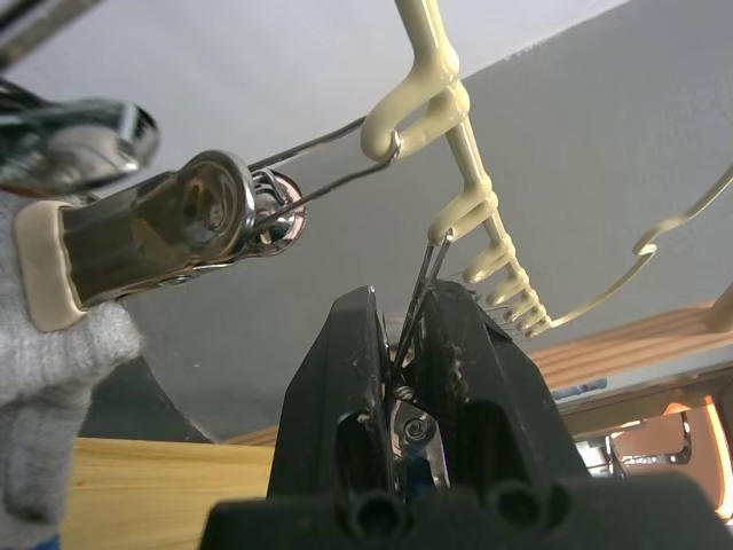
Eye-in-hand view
[request] Guess how far the point at 575,32 is from the lens. Answer in a sentence.
[reply] The depth of the point at 575,32 is 82.0 centimeters.
[request] Estimate how far from the lens the clip @ 403,377 is. Answer in a sentence.
[reply] The z-distance from the camera to the clip @ 403,377 is 9.2 centimeters.
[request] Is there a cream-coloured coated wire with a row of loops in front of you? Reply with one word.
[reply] Yes
[request] Taking depth into account, what's the distance between the point at 418,48 and the clip @ 403,377? Answer in a sentence.
[reply] From the point at 418,48 to the clip @ 403,377 it is 6.8 centimeters.
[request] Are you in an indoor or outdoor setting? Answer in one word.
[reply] Indoor
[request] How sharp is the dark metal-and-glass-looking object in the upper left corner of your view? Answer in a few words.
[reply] Blurry and out of focus
